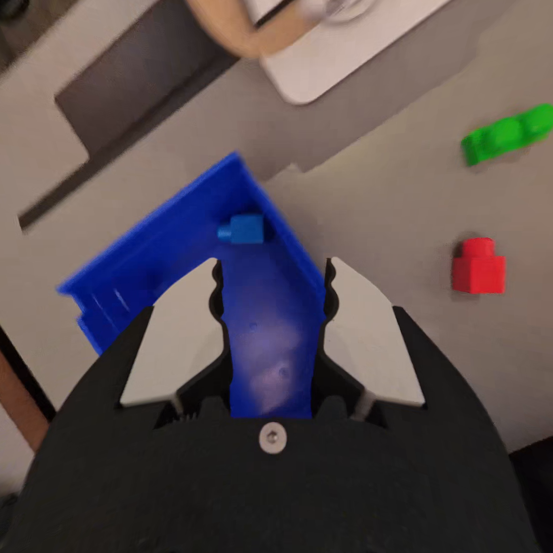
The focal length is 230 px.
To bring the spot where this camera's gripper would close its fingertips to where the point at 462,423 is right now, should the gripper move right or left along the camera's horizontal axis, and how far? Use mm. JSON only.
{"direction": "right", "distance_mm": 45}

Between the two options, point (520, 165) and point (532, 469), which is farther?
point (532, 469)

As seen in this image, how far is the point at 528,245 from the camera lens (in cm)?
26.0

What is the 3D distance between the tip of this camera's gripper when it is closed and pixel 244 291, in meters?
0.166

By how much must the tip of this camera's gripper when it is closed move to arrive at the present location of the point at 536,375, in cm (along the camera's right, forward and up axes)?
(30.5, 12.8, -12.5)

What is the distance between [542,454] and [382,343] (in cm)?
43.2

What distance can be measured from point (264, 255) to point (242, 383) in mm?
176

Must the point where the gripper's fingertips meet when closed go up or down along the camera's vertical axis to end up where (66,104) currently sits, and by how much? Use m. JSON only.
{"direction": "up", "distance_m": 0.218}

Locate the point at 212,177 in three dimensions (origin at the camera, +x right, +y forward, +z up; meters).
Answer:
(-0.053, 0.195, 0.083)

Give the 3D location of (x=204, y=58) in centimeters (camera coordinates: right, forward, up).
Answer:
(-8.8, 28.2, 26.5)

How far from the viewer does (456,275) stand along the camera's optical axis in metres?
0.264

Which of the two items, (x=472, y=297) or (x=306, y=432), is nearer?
(x=306, y=432)

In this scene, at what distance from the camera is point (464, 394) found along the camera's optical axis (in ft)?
0.200

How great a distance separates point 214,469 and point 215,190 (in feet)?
0.692

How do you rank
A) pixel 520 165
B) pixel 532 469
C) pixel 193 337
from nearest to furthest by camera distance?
pixel 193 337, pixel 520 165, pixel 532 469

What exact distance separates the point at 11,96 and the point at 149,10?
222mm

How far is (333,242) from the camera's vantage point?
0.933ft

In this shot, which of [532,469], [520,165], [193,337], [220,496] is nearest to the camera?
[220,496]

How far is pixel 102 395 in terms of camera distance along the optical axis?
6.0cm

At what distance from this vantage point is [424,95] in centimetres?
25.8

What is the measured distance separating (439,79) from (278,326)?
335mm

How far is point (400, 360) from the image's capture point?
0.069m

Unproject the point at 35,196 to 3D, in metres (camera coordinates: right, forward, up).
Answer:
(-0.336, 0.324, 0.111)

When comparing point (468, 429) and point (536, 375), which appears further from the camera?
point (536, 375)

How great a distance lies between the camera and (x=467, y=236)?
26.6 cm

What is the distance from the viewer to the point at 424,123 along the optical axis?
261mm

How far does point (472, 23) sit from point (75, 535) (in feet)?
1.458
